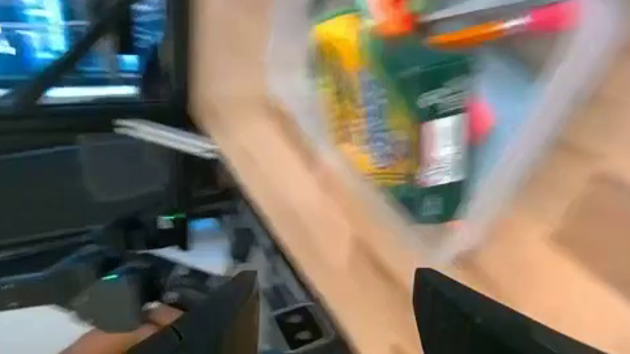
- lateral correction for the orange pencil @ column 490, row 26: right
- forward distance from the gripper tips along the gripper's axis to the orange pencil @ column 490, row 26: 11.7 centimetres
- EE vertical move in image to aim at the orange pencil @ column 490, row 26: up
